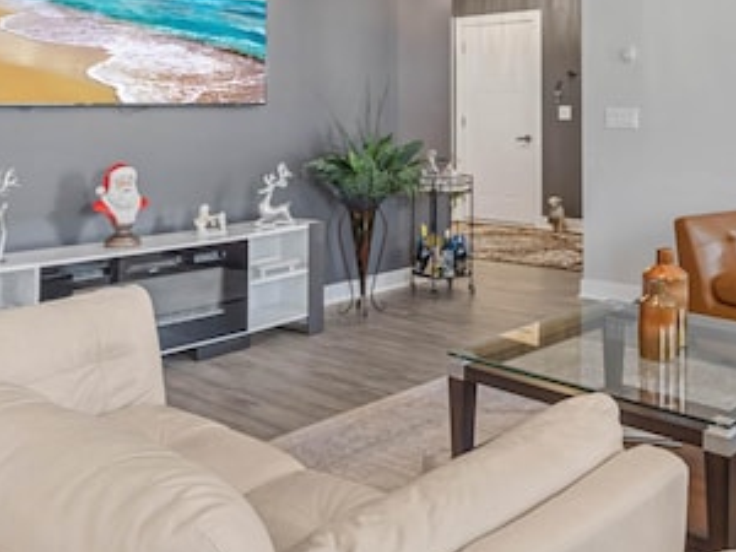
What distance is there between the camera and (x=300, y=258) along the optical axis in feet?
15.6

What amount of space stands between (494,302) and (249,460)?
349cm

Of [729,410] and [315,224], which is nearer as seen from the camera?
[729,410]

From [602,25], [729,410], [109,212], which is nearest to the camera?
[729,410]

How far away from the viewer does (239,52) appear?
15.9 ft

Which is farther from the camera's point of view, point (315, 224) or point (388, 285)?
point (388, 285)

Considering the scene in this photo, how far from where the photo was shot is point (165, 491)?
922 millimetres

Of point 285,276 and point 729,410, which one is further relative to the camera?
point 285,276

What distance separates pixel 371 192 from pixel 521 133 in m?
3.84

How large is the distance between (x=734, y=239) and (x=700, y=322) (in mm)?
1185

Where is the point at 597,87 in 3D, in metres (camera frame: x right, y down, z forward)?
(1.46, -1.20, 5.22)

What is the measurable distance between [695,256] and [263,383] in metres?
2.03

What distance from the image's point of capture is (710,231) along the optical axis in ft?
12.6

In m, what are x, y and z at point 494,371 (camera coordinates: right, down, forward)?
(0.38, 0.28, 2.55)

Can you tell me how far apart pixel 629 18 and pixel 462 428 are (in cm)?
337

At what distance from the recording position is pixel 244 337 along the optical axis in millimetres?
4530

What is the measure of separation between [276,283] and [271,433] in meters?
1.55

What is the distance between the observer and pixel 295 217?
530 centimetres

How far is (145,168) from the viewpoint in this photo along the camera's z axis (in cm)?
463

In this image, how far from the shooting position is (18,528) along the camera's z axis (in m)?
0.99

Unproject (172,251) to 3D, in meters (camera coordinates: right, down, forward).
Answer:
(-0.91, -0.13, 4.26)

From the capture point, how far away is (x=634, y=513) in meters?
1.23

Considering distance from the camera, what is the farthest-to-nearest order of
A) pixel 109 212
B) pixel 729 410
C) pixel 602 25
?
pixel 602 25 → pixel 109 212 → pixel 729 410
